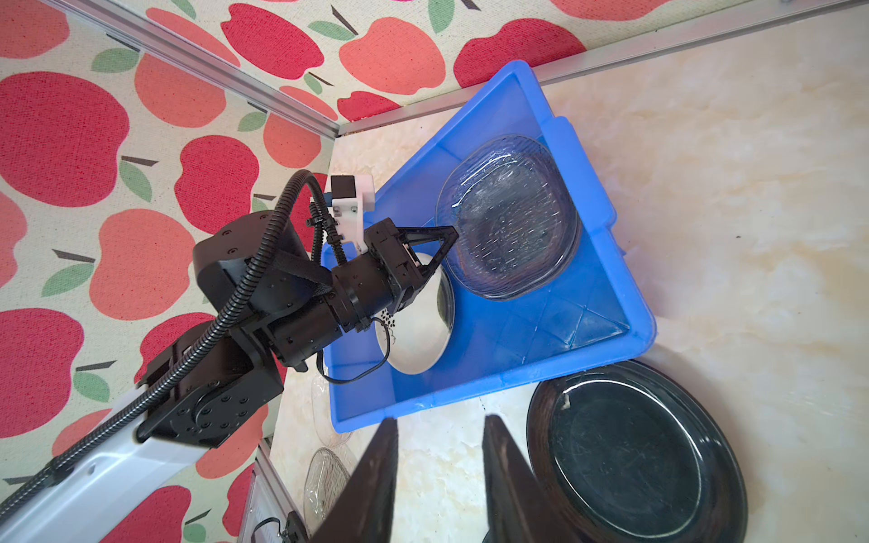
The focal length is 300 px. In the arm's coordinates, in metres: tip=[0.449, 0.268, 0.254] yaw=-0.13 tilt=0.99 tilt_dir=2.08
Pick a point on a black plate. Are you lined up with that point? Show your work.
Black plate: at (635, 464)
Going straight down, the gripper lands at: (613, 378)
Offset right in the picture: about 0.003 m
Offset up in the picture: about -0.062 m
Picture right, in the arm's axes = (cos(yaw), sin(yaw)) = (cos(-0.13), sin(-0.13)) = (0.992, -0.130)
Picture up, in the arm's axes = (-sin(yaw), cos(yaw)) = (0.130, 0.992)
Move = offset right * picture right + offset up * picture up = 0.003 * (0.992, -0.130) + (-0.062) * (0.130, 0.992) = (-0.005, -0.062) m
Goal = tip + move = (0.449, 0.268) + (-0.005, -0.062) = (0.444, 0.206) m
Length of the move = sqrt((-0.005)^2 + (-0.062)^2) = 0.062 m
Lined up (within 0.02 m)? 0.062 >= 0.02, so no
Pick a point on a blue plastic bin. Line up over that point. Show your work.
Blue plastic bin: at (577, 325)
Going straight down, the gripper lands at: (613, 378)
Offset right in the picture: about -0.027 m
Offset up in the picture: about 0.044 m
Picture right, in the arm's axes = (cos(yaw), sin(yaw)) = (cos(-0.13), sin(-0.13)) = (0.992, -0.130)
Picture up, in the arm's axes = (-sin(yaw), cos(yaw)) = (0.130, 0.992)
Move = offset right * picture right + offset up * picture up = -0.027 * (0.992, -0.130) + 0.044 * (0.130, 0.992) = (-0.021, 0.047) m
Goal = tip + move = (0.449, 0.268) + (-0.021, 0.047) = (0.428, 0.315) m
Length of the move = sqrt((-0.021)^2 + 0.047^2) = 0.051 m
Lined up to begin with (within 0.02 m)? 0.051 >= 0.02, so no
